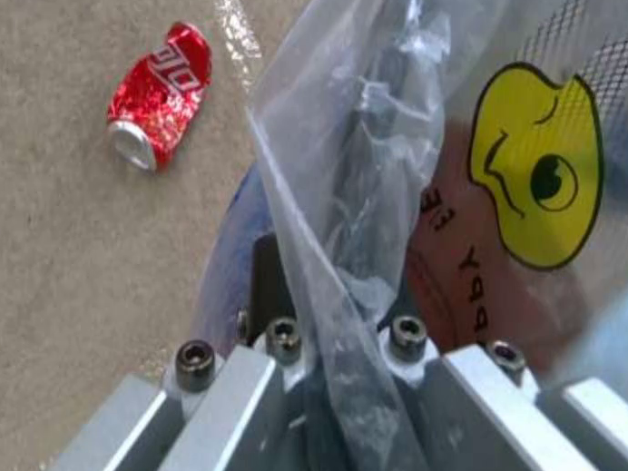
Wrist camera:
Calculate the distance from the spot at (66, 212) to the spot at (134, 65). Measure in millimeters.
Somewhere around 129 millimeters.
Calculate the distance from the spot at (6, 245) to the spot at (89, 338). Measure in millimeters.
Somewhere around 100 millimeters.
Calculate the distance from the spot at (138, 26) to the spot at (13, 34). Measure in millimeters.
Somewhere around 130 millimeters.
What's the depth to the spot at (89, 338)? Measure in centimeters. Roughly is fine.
39 centimeters or so.
